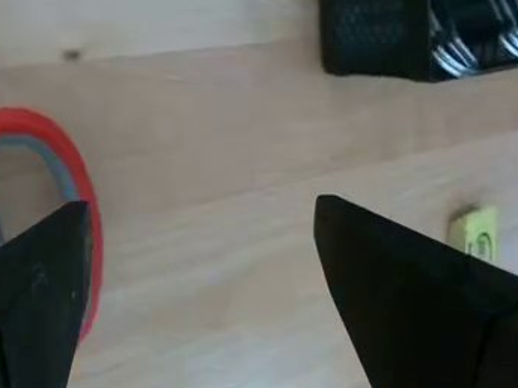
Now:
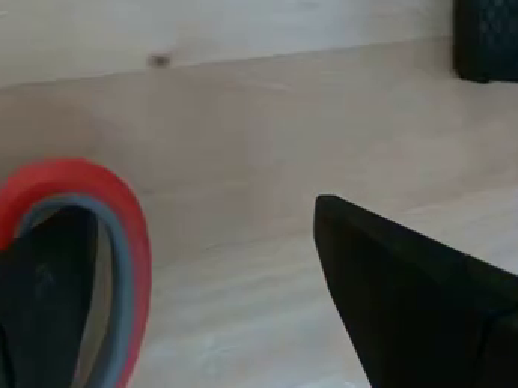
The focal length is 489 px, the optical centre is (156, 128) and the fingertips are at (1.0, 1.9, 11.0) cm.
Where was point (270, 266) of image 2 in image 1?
[174, 233]
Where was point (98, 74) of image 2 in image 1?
[20, 65]
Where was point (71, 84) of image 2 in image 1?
out of view
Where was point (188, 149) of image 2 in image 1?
[101, 129]
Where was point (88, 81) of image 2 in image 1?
[11, 71]
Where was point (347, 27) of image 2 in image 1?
[229, 29]
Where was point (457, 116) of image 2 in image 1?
[324, 104]
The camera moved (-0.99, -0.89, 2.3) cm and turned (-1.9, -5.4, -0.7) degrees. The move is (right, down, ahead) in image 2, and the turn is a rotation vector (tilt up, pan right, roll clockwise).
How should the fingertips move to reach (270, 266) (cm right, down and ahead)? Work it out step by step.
Match in image 1: (174, 233)
Lens distortion: small
Without the rotation = (174, 233) rotated by (1.9, 5.4, 0.7) degrees = (219, 217)
Disparity in x = 219 - 270 = -51 px
Pixels from centre = 219 - 156 = 63 px
Depth = (focal length * move right - pixels from centre * move ahead) / disparity = (489 * (-0.99) - 63 * 2.3) / (-51) = (-484.11 - 144.9) / (-51) = -629.01 / (-51) = 12.3 cm
Right of the camera = (x - centre x) * depth / focal length = (270 - 156) * 12.3 / 489 = 2.9 cm
Down from the camera = (y - centre y) * depth / focal length = (266 - 128) * 12.3 / 489 = 3.5 cm
From the fingertips = (right, down, depth) - fingertips = (2.9, 3.5, 12.3) - (1.0, 1.9, 11.0) = (1.9, 1.6, 1.3) cm
Is that point where the fingertips would close? no
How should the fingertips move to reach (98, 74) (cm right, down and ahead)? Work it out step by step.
Match in image 1: (20, 65)
Lens distortion: small
Without the rotation = (20, 65) rotated by (1.9, 5.4, 0.7) degrees = (69, 49)
Disparity in x = 69 - 98 = -29 px
Pixels from centre = 69 - 156 = -87 px
Depth = (focal length * move right - pixels from centre * move ahead) / disparity = (489 * (-0.99) - (-87) * 2.3) / (-29) = (-484.11 - (-200.1)) / (-29) = -284.01 / (-29) = 9.8 cm
Right of the camera = (x - centre x) * depth / focal length = (98 - 156) * 9.8 / 489 = -1.2 cm
Down from the camera = (y - centre y) * depth / focal length = (74 - 128) * 9.8 / 489 = -1.1 cm
From the fingertips = (right, down, depth) - fingertips = (-1.2, -1.1, 9.8) - (1.0, 1.9, 11.0) = (-2.2, -3.0, -1.2) cm
Is that point where the fingertips would close? no
